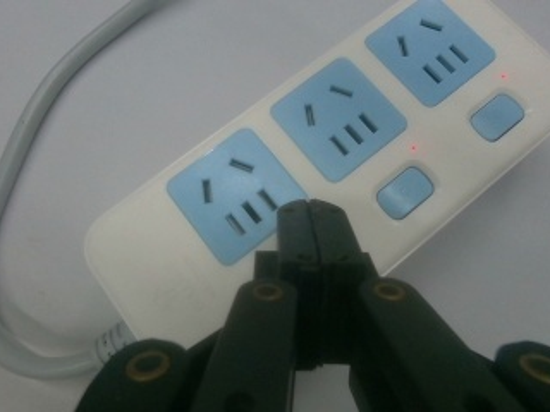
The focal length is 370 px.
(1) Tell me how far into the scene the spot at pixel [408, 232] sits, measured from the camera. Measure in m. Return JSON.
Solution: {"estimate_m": 0.114}
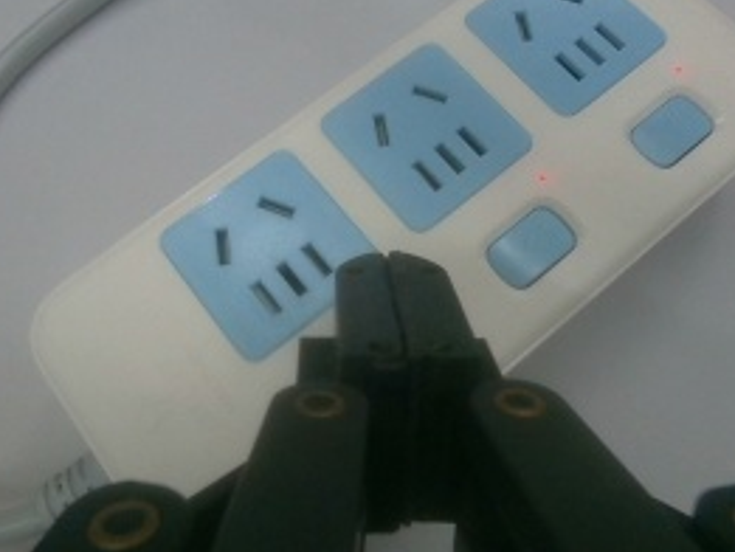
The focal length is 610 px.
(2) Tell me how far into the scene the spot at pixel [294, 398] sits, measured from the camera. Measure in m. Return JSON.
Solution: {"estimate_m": 0.073}
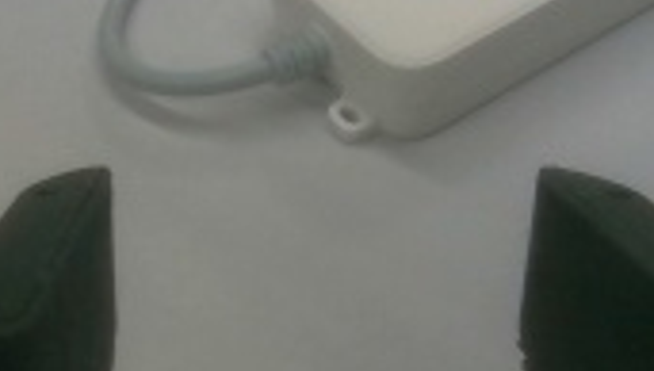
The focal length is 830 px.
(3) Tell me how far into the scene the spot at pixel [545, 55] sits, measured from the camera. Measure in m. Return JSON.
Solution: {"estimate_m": 0.239}
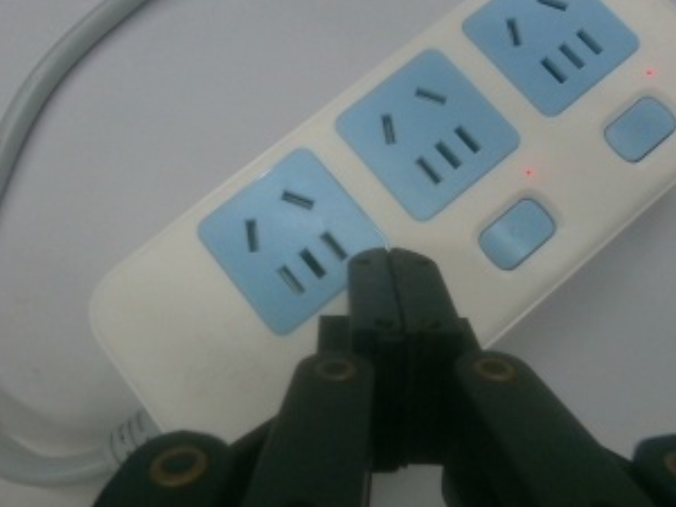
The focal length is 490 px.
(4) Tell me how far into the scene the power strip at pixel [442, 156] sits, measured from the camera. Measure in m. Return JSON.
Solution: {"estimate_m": 0.118}
